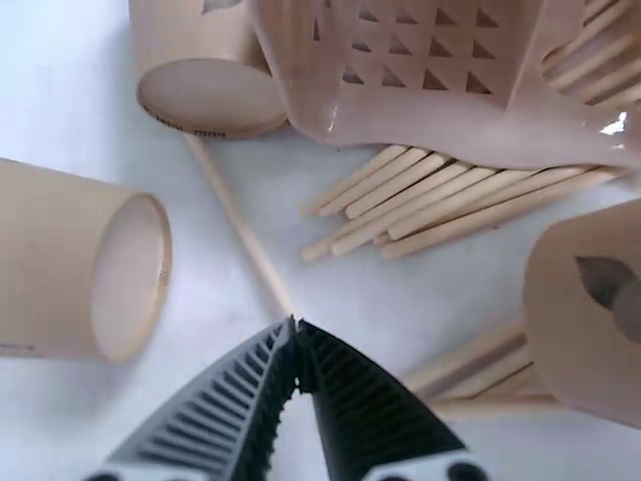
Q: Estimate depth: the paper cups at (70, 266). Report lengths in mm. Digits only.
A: 114
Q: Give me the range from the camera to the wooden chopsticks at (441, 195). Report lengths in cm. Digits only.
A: 16.0
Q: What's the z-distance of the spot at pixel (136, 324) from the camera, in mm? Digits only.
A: 149
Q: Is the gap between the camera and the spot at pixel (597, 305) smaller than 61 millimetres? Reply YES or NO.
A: NO
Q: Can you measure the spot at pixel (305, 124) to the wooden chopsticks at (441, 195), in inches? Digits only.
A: 2.2
